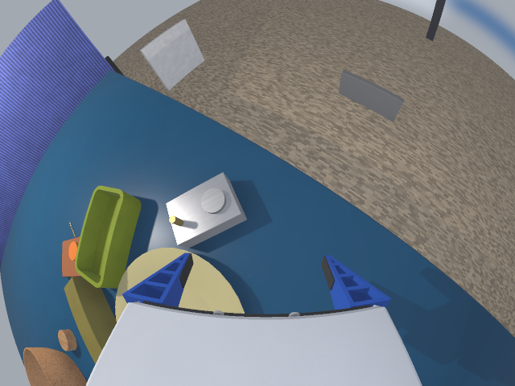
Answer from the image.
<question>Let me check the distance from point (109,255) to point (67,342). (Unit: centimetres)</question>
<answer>27.7</answer>
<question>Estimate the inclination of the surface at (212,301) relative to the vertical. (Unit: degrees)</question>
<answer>70</answer>
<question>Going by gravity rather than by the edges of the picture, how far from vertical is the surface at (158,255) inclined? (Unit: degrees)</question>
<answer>73</answer>
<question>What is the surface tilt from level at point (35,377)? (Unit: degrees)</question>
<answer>87</answer>
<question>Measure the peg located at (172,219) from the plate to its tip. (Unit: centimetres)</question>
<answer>2.0</answer>
